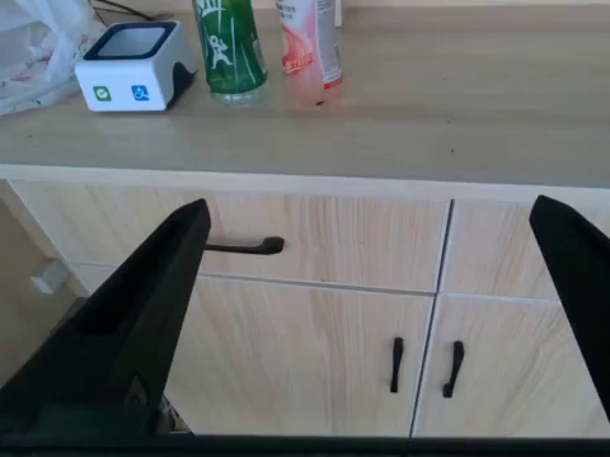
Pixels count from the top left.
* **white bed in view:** No
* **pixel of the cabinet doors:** (318, 343)
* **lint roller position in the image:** No lint roller in this image
